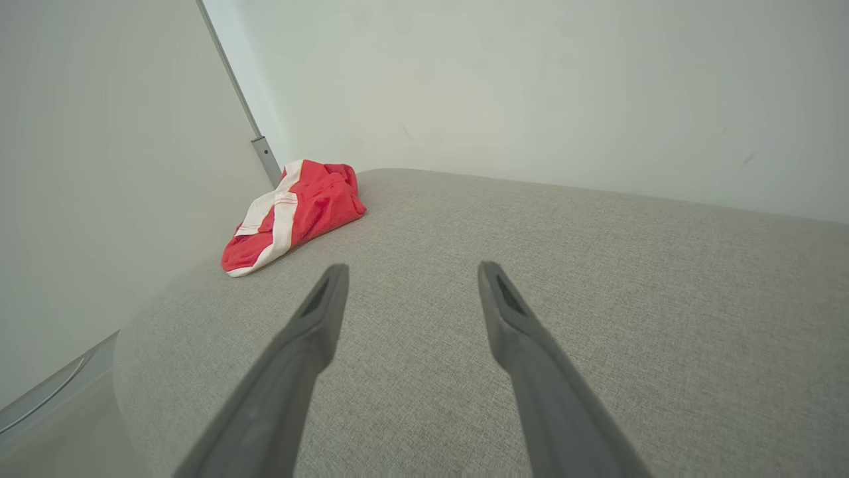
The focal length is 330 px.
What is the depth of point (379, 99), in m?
0.720
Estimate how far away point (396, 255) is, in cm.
33.4
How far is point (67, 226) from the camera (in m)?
0.729
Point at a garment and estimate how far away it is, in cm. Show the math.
Pixel: (291, 210)
Endpoints: (233, 237), (355, 175)
Span in the image = √((355 − 233)² + (237 − 175)²) = 137 px
Real span ≈ 19.3 cm
Depth = focal length × real span ÷ span in the image = 330 × 19.3 ÷ 137 = 46.5 cm
